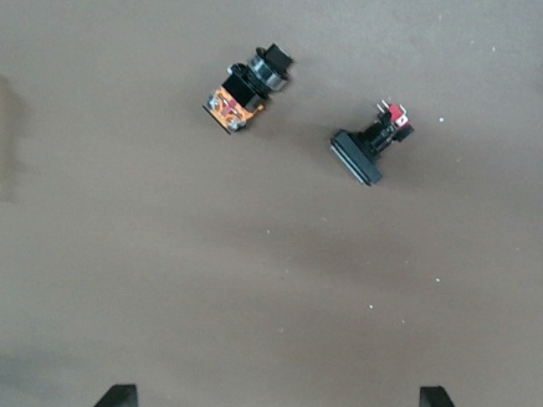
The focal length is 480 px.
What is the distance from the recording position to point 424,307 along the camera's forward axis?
440mm

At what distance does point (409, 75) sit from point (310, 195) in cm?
13.2

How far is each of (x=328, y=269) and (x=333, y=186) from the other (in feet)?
0.266

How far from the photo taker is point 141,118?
0.446 m

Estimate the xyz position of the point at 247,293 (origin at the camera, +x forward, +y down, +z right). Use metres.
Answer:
(0.474, 0.089, -0.023)

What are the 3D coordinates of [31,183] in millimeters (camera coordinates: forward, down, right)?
(488, -19, -233)

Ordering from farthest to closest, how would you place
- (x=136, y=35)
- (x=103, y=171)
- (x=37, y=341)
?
(x=37, y=341) → (x=103, y=171) → (x=136, y=35)

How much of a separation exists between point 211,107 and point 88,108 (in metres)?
0.127

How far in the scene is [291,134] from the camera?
0.422 m

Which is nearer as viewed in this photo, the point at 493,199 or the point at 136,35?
the point at 493,199

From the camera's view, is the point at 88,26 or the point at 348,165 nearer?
the point at 348,165

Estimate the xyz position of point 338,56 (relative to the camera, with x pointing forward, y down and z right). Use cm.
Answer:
(39.6, -12.0, 5.5)

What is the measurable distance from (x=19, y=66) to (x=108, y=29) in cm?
9.6

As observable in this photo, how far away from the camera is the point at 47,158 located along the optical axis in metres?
0.476

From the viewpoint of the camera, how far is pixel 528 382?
1.440ft

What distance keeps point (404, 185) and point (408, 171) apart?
0.49 inches

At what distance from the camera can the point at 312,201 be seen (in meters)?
0.434

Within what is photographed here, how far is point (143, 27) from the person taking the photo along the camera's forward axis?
0.423m

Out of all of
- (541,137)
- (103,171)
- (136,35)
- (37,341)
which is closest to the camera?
(541,137)

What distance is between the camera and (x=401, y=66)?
1.271 ft

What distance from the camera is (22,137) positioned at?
47.5cm

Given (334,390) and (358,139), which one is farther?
(334,390)

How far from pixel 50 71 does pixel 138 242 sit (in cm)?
17.4
